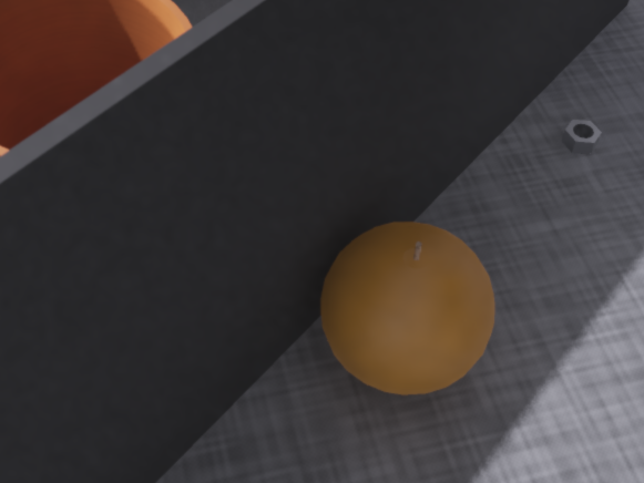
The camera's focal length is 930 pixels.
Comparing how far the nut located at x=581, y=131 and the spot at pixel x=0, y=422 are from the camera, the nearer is the spot at pixel x=0, y=422.
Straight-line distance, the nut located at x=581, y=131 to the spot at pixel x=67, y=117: 39 cm.
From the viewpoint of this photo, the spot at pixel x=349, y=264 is 42 cm away.
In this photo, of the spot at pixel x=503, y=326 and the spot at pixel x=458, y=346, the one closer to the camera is the spot at pixel x=458, y=346.
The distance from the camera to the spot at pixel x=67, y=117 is 26 cm.
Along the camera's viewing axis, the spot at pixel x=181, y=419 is 41 cm out.
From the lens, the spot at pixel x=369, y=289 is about 41 cm away.
